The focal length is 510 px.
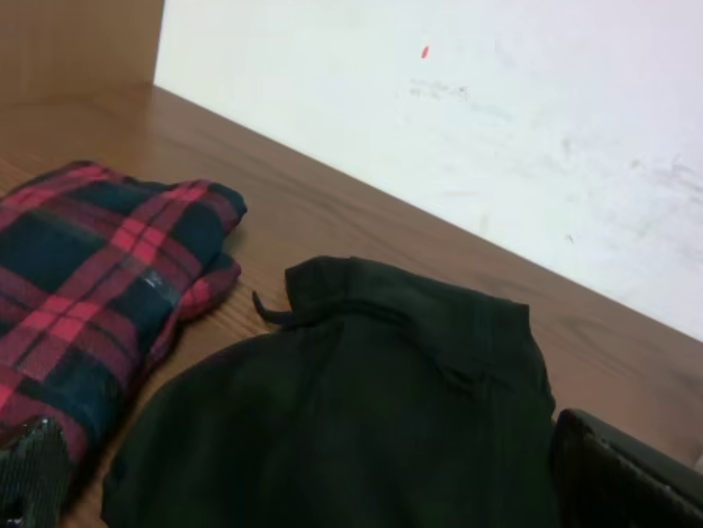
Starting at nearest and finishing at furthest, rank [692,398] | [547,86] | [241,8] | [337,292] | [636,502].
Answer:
[636,502], [337,292], [692,398], [547,86], [241,8]

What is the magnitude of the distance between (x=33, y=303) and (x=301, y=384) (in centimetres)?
14.3

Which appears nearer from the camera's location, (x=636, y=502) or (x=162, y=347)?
(x=636, y=502)

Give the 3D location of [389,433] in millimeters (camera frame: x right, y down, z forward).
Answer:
(18, 84, 257)

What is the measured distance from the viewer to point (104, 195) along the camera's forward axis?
1.092ft

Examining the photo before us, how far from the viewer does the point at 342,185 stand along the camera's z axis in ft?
2.017

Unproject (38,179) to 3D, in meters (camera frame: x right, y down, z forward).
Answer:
(-0.219, -0.059, 0.333)

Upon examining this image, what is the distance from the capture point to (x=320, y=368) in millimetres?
282

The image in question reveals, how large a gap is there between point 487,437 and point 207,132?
0.495 metres

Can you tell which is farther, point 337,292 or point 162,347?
point 337,292

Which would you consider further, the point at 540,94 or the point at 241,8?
the point at 241,8

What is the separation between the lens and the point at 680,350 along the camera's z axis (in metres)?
0.554

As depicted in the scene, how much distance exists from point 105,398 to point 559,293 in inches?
19.01

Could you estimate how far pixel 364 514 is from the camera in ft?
0.707

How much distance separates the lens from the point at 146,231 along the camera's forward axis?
31.0 cm

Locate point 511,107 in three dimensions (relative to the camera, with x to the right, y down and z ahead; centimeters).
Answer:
(17.1, -17.0, 56.9)

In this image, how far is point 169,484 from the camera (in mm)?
213

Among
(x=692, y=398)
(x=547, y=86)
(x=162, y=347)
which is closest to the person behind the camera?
(x=162, y=347)

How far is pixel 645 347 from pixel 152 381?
475 millimetres

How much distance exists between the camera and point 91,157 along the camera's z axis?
0.477 m

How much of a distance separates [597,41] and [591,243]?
211 millimetres

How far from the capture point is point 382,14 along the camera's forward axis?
1.883ft

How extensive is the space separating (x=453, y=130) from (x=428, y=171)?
0.055 m
